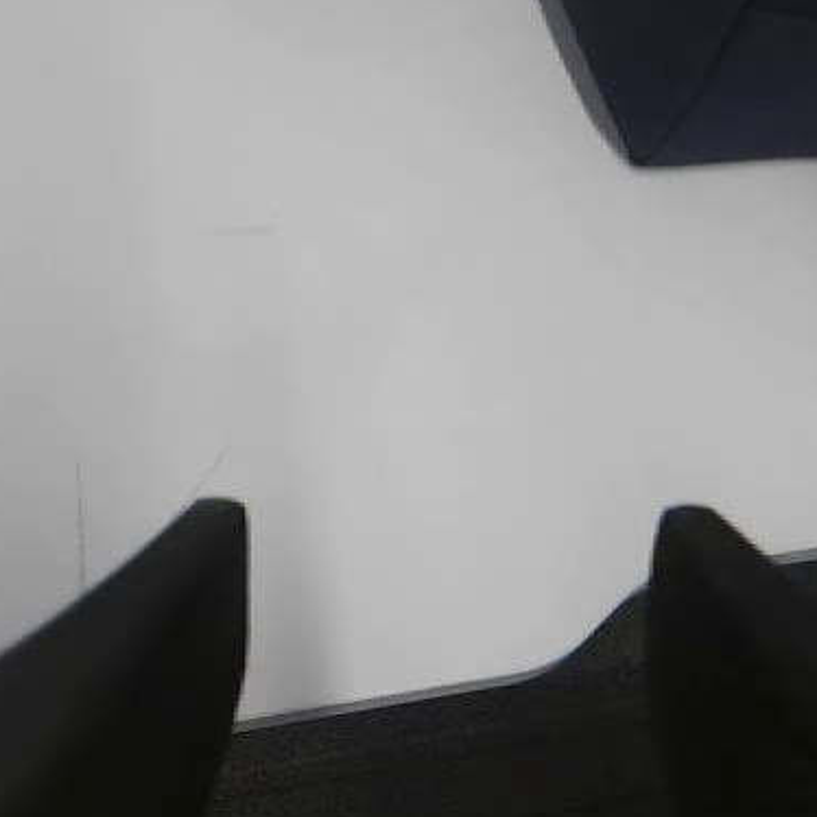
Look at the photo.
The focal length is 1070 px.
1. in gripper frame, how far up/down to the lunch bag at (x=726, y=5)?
up by 5 centimetres
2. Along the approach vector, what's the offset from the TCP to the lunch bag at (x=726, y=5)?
30 centimetres
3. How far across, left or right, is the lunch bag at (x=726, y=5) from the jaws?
right by 10 centimetres
